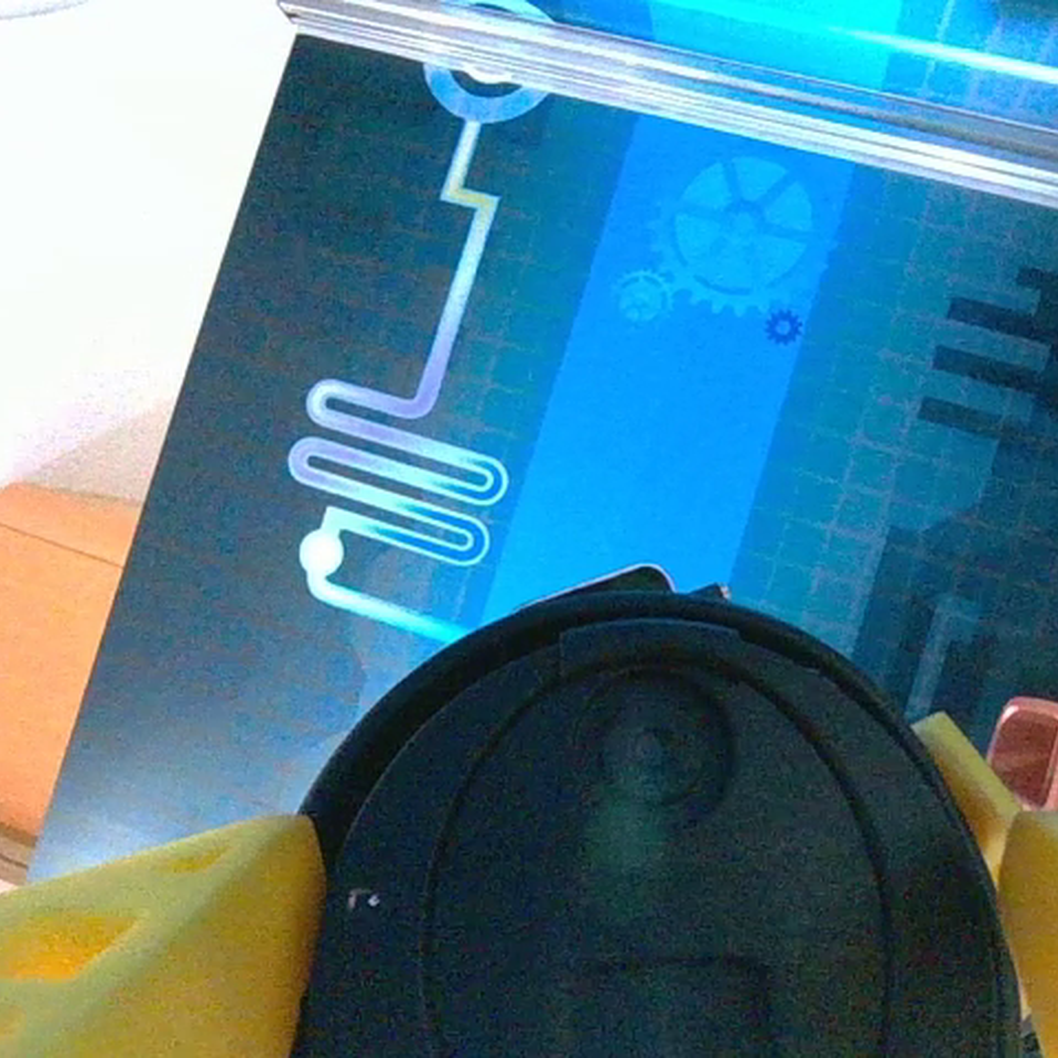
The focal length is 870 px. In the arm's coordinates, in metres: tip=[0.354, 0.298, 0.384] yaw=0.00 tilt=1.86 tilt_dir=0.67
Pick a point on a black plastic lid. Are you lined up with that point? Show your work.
Black plastic lid: pixel (635, 825)
Spot straight below the gripper: (659, 858)
Gap right in the image ≈ 0.002 m
Gap up in the image ≈ -0.003 m
Image right, in the arm's axes = (cos(yaw), sin(yaw)) = (cos(0.00), sin(0.00)) = (1.000, 0.000)
Image up, in the arm's axes = (-sin(yaw), cos(yaw)) = (0.000, 1.000)
Move = gap right * image right + gap up * image up = 0.002 * (1.000, 0.000) + (-0.003) * (0.000, 1.000) = (0.002, -0.003) m
Goal = tip + move = (0.354, 0.298) + (0.002, -0.003) = (0.356, 0.295) m
Length of the move = sqrt(0.002^2 + (-0.003)^2) = 0.004 m
Lined up (within 0.02 m)? 0.004 < 0.02, so yes
